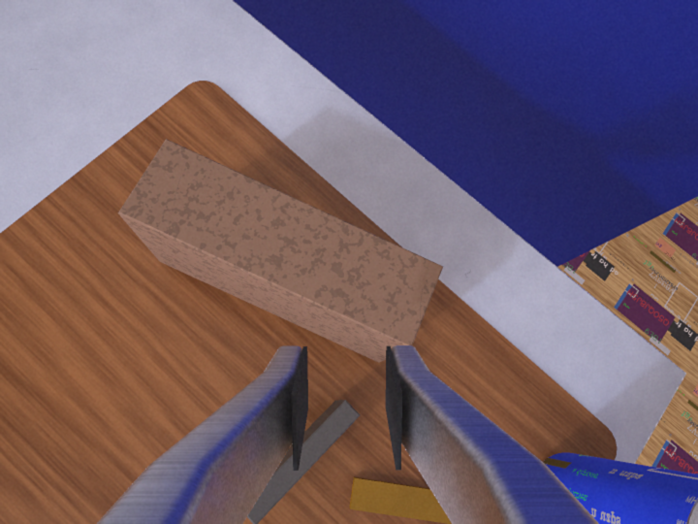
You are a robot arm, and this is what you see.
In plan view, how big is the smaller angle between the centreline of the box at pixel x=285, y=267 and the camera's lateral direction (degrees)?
24
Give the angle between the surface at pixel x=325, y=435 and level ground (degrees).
0
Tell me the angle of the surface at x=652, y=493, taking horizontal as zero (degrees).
90
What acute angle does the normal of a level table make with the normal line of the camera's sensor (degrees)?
18
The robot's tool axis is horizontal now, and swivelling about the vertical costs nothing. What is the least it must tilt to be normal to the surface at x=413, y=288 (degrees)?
90
